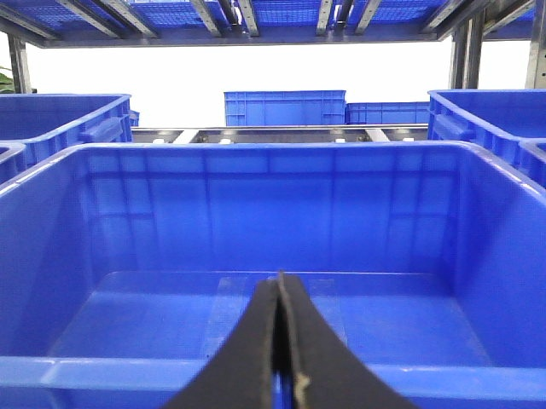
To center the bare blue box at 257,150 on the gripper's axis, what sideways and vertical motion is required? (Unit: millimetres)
Left by 20 millimetres, down by 41 millimetres.
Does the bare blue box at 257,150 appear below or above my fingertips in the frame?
Above.
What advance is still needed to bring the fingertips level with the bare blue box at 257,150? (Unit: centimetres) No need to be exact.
Roughly 34 centimetres.
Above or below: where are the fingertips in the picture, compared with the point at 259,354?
Above.
